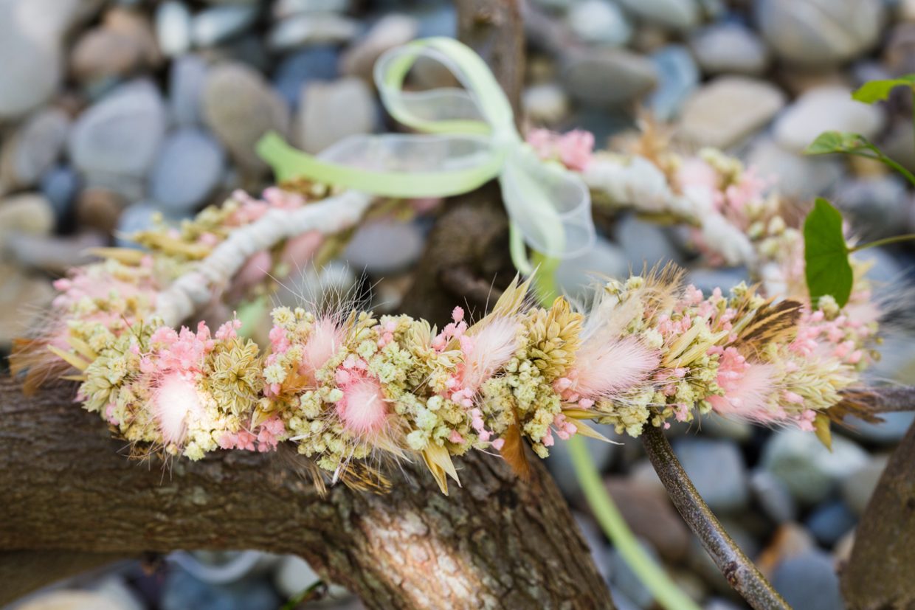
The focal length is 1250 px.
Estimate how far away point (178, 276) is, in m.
0.369
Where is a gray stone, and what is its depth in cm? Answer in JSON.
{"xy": [824, 118], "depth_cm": 57.3}
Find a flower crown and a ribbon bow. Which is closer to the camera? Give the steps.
Flower crown: at (418, 361), depth ≈ 29.0 cm
Ribbon bow: at (452, 153), depth ≈ 41.0 cm
Comparison: 29.0 < 41.0
Closer to the camera: flower crown
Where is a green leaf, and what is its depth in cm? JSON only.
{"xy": [826, 254], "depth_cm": 32.9}
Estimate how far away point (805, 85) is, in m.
0.604
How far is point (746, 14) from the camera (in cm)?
63.3
